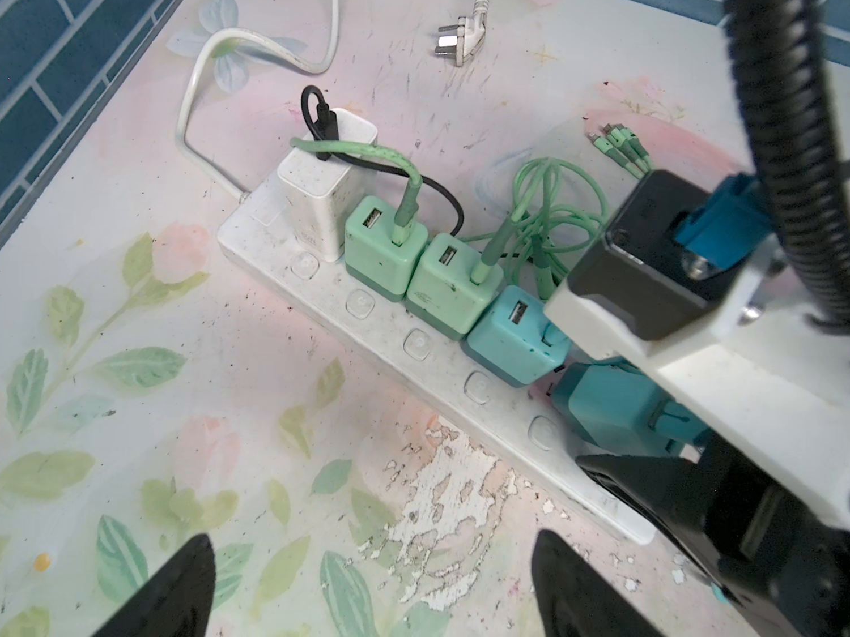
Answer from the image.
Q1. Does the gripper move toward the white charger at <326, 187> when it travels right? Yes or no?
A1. No

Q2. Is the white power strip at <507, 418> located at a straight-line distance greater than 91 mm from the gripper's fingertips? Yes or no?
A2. Yes

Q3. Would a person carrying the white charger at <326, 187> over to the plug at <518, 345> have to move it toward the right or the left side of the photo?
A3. Right

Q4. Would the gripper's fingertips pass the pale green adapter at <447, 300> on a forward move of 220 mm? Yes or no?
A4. Yes

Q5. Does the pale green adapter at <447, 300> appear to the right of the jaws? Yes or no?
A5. Yes

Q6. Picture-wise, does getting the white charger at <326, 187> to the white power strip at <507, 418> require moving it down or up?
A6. Down

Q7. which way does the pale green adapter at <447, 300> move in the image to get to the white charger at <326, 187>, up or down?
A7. Up

